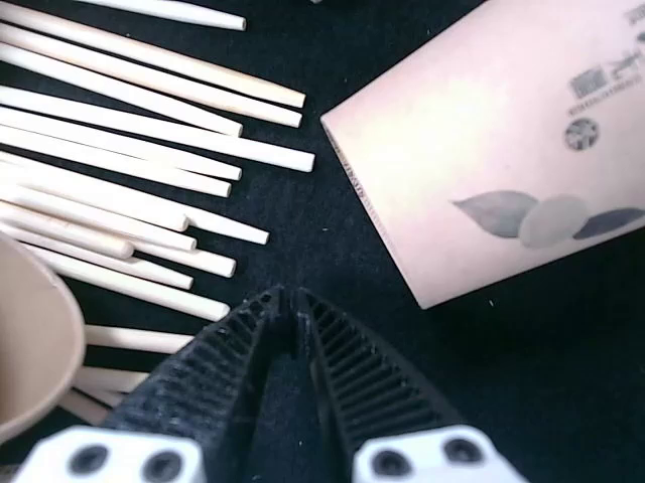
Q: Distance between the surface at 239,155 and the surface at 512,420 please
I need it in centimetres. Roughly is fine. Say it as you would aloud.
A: twelve centimetres
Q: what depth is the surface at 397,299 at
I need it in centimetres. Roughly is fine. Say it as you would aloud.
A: fourteen centimetres
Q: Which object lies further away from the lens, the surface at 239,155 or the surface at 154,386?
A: the surface at 239,155
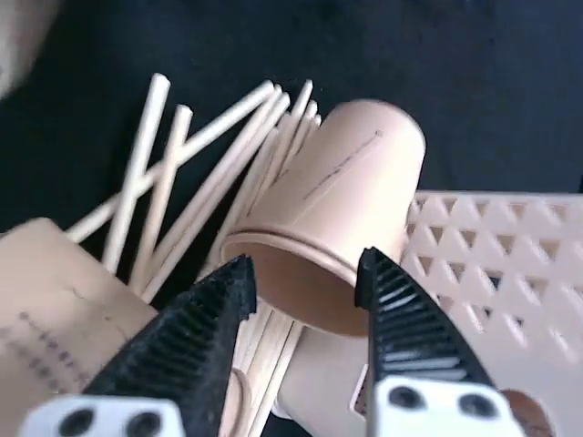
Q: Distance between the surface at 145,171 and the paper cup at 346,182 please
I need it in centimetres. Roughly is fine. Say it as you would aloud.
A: nine centimetres
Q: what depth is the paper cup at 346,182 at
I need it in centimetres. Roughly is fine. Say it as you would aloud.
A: seventeen centimetres
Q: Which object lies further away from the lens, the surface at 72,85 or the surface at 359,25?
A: the surface at 359,25
